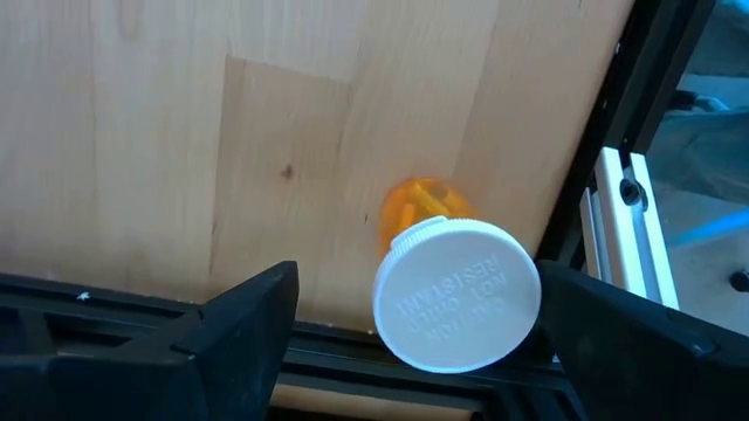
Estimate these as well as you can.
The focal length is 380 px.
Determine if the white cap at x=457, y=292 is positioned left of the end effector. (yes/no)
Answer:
No.
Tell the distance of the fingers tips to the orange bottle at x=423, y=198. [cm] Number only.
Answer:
5.3
